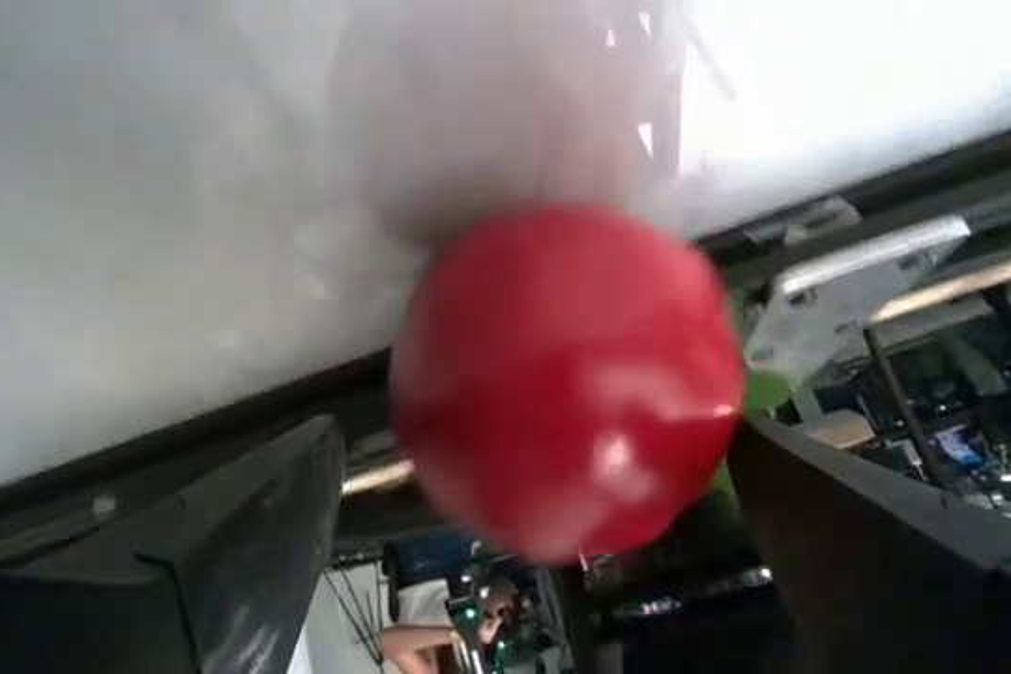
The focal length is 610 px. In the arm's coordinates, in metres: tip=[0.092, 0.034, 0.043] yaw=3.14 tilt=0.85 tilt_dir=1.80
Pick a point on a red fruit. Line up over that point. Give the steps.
Red fruit: pixel (568, 371)
Where the gripper would land: (473, 212)
Offset right in the picture ≈ 0.004 m
Offset up in the picture ≈ 0.019 m (measured parallel to the ground, though from here the point appears below the landing spot)
Picture right, in the arm's axes = (cos(yaw), sin(yaw)) = (cos(3.14), sin(3.14)) = (-1.000, 0.002)
Picture up, in the arm's axes = (-sin(yaw), cos(yaw)) = (-0.002, -1.000)
Move = offset right × picture right + offset up × picture up = 0.004 × (-1.000, 0.002) + 0.019 × (-0.002, -1.000) = (-0.004, -0.019) m
Goal = tip + move = (0.092, 0.034) + (-0.004, -0.019) = (0.088, 0.015) m
Length of the move = √((-0.004)² + (-0.019)²) = 0.019 m
Lined up to begin with (within 0.02 m)? 0.019 < 0.02, so yes
